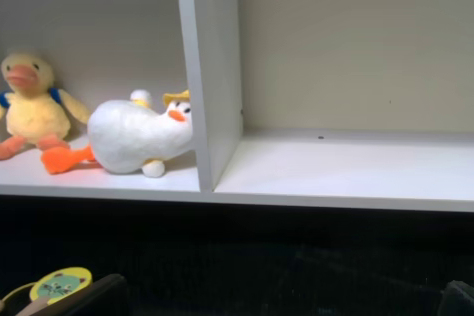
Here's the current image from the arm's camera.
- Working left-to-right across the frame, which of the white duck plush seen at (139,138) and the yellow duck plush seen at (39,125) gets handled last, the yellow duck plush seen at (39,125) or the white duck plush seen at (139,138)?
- the white duck plush
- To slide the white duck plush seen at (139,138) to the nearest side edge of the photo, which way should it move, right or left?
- left
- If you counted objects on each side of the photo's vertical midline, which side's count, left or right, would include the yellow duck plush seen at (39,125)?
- left
